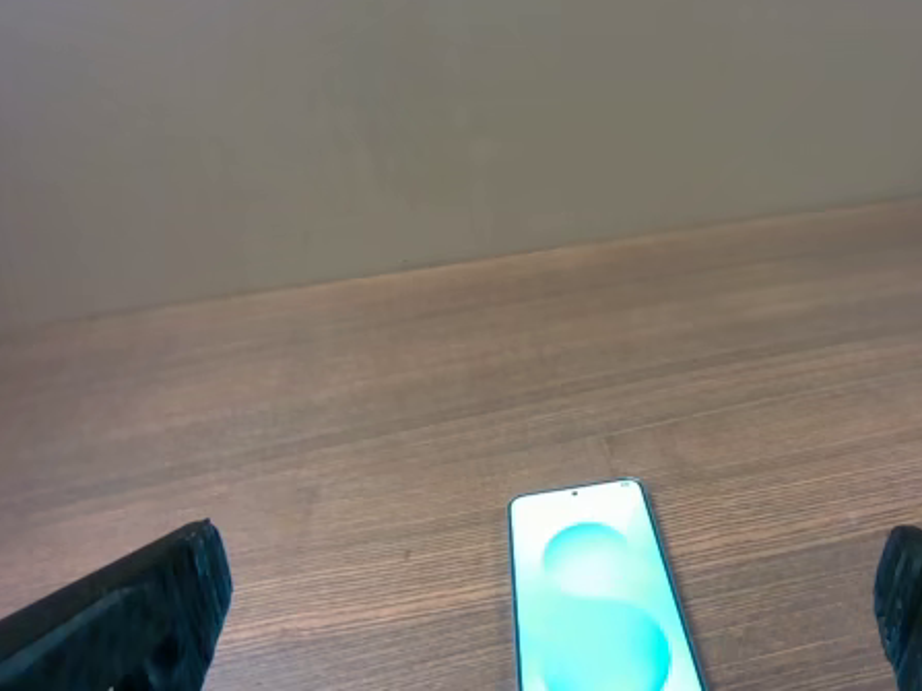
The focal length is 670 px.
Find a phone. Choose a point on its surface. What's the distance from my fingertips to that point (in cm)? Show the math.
Where the fingertips would meet: pixel (555, 558), depth ≈ 9.5 cm
Phone: pixel (599, 619), depth ≈ 27.6 cm
Forward = object depth - fingertip depth = 27.6 - 9.5 = 18.1 cm
Right of the fingertips ≈ 1.6 cm
Down from the fingertips ≈ 9.0 cm
Straight-line distance = √(forward² + right² + down²) = √(18.1² + 1.6² + 9.0²) = 20.3 cm
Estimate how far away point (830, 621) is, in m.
0.273
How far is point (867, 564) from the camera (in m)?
0.295
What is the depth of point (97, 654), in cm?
6.9
